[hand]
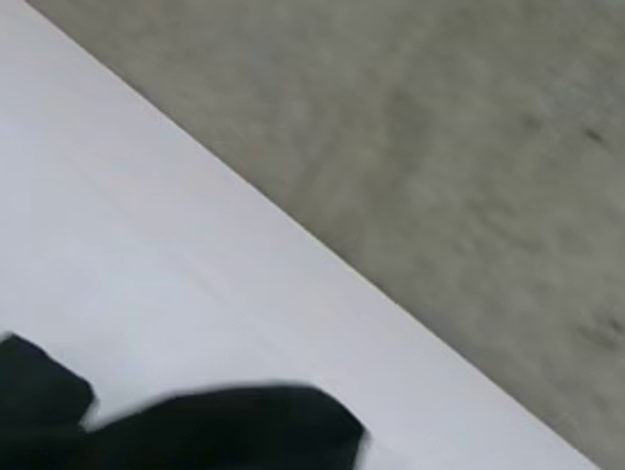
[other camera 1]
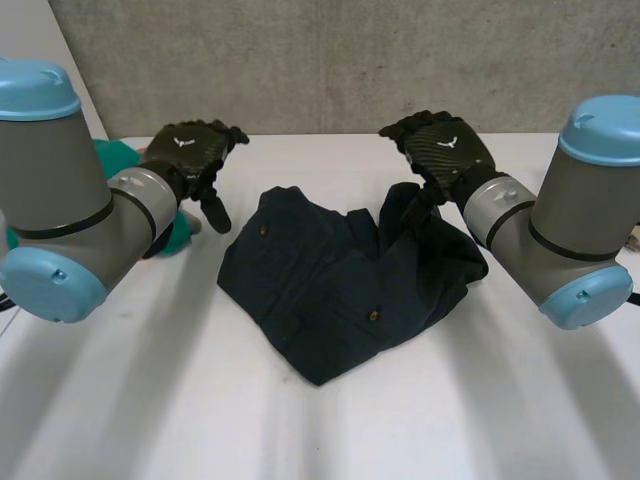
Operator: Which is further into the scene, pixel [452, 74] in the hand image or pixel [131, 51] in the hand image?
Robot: pixel [131, 51] in the hand image
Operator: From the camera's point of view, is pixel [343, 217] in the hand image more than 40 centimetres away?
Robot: yes
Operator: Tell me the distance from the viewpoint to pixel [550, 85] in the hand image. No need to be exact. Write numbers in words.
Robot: fifty-eight centimetres
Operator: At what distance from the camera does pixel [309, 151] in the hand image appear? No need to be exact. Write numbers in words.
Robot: sixty-six centimetres
